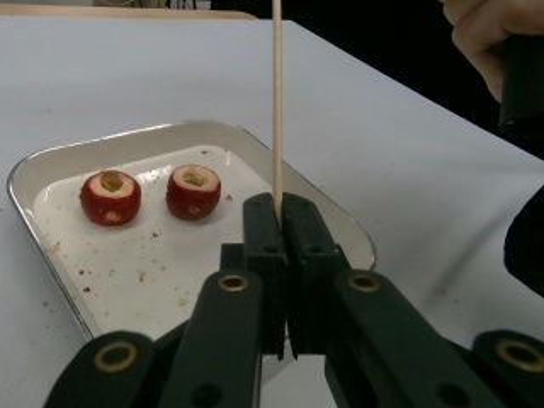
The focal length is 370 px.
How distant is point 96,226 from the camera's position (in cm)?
17.6

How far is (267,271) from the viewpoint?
0.250 feet

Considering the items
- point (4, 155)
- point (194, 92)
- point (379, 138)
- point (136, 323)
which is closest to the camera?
point (136, 323)

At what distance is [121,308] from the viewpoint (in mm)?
150

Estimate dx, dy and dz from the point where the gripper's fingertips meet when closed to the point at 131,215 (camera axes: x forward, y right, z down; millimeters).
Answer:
(66, -70, -2)

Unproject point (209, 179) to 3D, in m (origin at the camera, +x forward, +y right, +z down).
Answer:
(0.200, -0.034, -0.013)

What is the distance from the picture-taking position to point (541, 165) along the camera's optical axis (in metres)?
0.42

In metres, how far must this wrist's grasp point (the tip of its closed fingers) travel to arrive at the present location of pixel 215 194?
0.09

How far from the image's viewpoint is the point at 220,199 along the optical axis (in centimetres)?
21.9

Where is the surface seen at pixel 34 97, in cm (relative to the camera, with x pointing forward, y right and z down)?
(24.5, -16.7, -7.5)

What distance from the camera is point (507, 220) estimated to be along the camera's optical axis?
30.8 centimetres

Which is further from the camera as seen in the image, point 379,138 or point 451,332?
point 379,138

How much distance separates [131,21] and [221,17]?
0.18 metres

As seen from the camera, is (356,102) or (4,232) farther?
(356,102)

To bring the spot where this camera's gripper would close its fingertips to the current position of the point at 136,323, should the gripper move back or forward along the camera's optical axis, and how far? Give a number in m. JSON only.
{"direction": "forward", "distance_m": 0.033}

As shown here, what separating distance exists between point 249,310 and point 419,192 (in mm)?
268

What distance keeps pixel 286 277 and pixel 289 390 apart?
0.10 metres

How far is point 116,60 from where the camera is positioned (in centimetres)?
32.2

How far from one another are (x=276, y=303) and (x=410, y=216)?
0.22 m

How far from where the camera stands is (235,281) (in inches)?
2.82

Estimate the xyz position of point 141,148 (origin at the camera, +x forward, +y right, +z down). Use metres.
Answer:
(0.223, -0.081, -0.034)

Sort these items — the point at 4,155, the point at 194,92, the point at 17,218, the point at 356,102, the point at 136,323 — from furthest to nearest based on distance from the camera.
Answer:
the point at 356,102 > the point at 194,92 > the point at 4,155 > the point at 17,218 > the point at 136,323

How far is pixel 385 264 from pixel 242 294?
0.18 metres

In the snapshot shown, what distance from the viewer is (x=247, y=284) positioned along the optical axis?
0.07 meters

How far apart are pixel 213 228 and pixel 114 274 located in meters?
0.06

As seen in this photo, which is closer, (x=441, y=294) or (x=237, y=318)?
(x=237, y=318)

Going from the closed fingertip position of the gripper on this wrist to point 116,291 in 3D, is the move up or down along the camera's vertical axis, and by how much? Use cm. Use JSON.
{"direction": "down", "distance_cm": 3.1}
